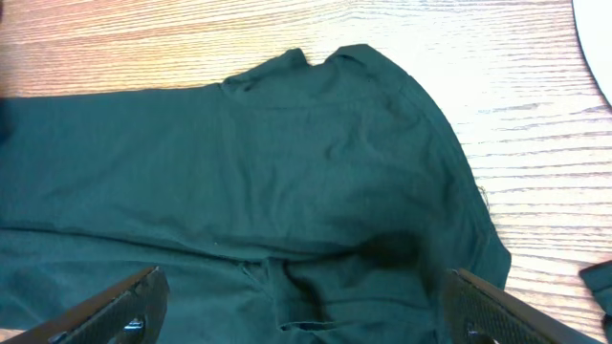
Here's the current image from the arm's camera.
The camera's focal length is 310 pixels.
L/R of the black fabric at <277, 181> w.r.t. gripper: Left.
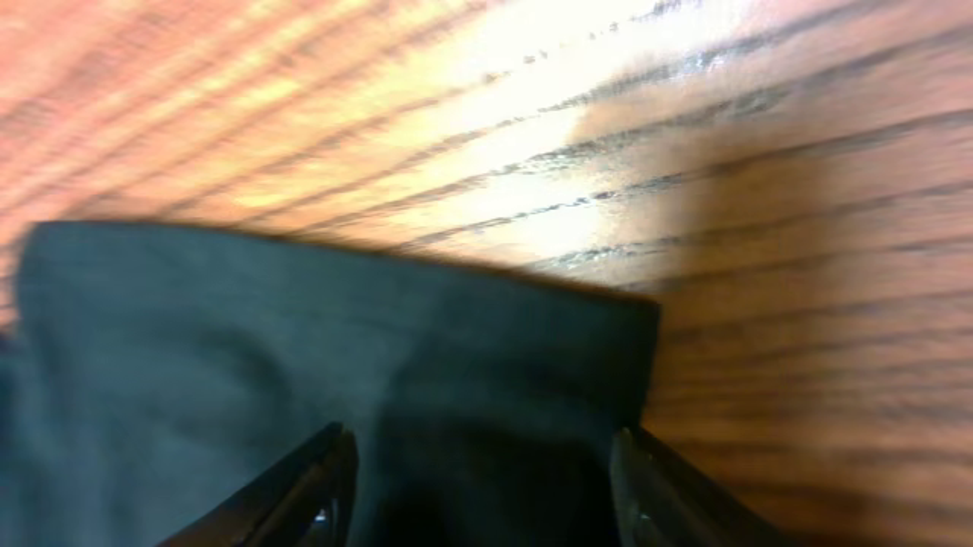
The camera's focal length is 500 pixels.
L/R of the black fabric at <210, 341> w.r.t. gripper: Left.
